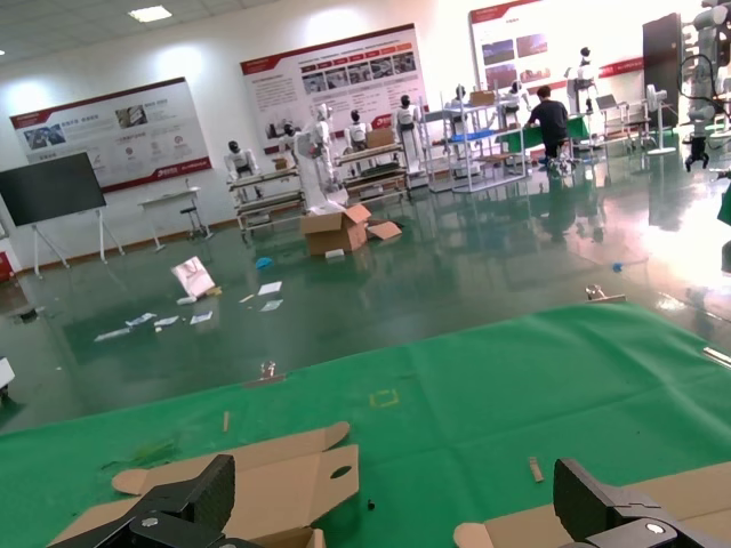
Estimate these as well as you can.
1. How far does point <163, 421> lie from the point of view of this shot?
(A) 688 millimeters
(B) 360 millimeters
A
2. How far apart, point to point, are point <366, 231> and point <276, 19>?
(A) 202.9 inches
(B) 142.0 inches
B
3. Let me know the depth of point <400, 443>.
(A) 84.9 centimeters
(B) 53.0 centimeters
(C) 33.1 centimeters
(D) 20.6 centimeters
B
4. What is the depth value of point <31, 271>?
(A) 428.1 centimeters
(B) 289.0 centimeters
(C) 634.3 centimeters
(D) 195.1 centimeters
C
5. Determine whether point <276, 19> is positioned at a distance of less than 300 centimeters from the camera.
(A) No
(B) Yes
A
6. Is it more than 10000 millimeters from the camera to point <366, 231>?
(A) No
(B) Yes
A
